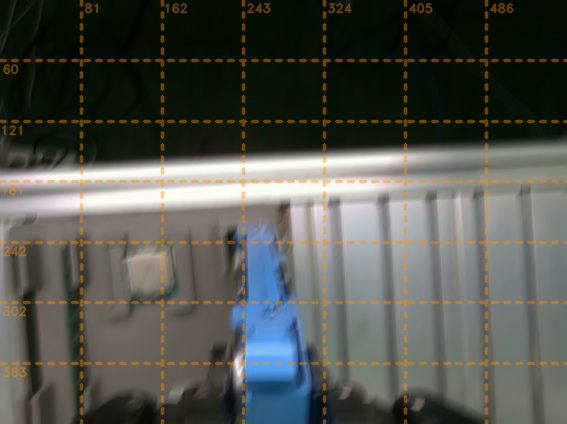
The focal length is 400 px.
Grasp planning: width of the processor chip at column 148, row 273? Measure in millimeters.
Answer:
35 mm, roughly.
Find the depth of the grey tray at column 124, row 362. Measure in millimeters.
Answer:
Around 303 mm.
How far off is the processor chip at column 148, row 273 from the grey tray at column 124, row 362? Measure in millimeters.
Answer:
Somewhere around 72 mm.
